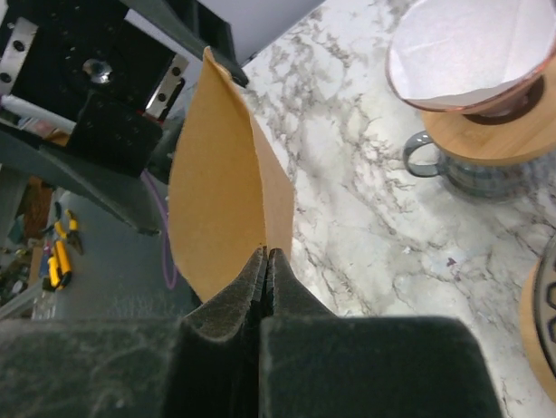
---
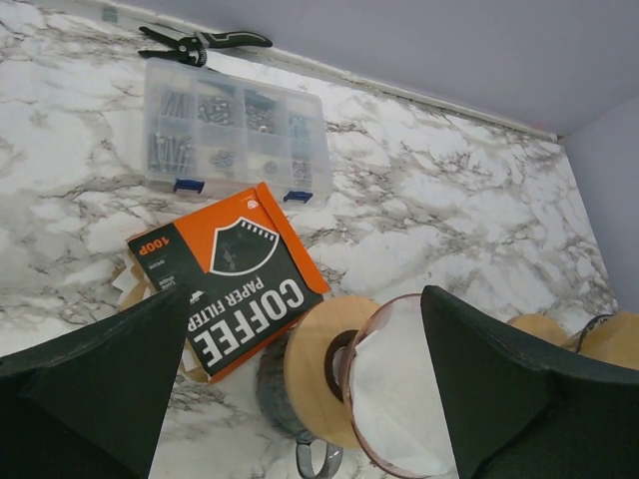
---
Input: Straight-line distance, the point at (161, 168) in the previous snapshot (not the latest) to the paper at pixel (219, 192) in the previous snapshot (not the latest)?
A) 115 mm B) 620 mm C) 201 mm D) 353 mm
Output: D
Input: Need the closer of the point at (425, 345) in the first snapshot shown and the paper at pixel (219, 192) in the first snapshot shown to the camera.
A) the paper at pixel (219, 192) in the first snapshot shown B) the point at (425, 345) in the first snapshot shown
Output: B
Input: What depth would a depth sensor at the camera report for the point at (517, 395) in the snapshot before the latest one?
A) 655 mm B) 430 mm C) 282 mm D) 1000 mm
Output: C
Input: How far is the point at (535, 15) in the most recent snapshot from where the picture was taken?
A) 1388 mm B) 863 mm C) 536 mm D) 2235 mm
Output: C
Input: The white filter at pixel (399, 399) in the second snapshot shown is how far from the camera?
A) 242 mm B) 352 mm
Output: A
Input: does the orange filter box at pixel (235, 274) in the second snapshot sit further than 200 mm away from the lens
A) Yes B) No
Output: A
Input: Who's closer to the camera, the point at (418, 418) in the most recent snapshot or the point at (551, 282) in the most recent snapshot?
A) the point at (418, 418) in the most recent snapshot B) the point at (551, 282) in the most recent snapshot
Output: A
